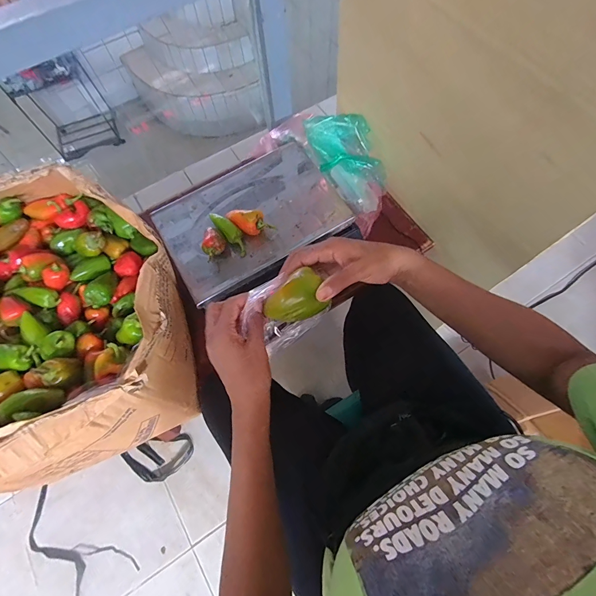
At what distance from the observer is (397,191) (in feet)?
2.379

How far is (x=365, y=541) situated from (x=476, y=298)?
0.930 feet

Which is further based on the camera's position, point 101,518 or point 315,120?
point 101,518

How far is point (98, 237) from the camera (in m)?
0.531

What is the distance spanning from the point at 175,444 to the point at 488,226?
0.988m

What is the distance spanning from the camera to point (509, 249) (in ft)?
1.760

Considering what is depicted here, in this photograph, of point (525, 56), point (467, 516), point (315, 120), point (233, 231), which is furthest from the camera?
point (315, 120)

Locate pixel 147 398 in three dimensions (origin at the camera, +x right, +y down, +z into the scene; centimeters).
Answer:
(-20.7, 13.9, 44.5)

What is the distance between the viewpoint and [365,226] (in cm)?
67.9

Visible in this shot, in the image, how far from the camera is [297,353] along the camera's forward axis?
1.001 metres

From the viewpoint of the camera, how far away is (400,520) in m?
0.267

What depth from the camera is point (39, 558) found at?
2.903 ft

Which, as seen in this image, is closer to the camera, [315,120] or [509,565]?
[509,565]

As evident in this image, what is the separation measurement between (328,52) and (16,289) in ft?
2.443

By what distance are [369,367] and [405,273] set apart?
0.359 m

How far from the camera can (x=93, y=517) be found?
0.911m

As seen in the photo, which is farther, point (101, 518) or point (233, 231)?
point (101, 518)

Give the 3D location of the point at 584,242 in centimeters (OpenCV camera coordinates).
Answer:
(103.8, -20.0, 117.0)

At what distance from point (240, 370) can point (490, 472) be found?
248 mm

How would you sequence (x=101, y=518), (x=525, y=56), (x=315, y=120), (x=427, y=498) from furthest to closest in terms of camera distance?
(x=101, y=518)
(x=315, y=120)
(x=525, y=56)
(x=427, y=498)

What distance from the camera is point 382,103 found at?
1.999ft

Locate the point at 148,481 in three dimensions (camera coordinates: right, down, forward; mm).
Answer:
(-431, 529, 933)

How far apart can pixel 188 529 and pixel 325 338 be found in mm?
656
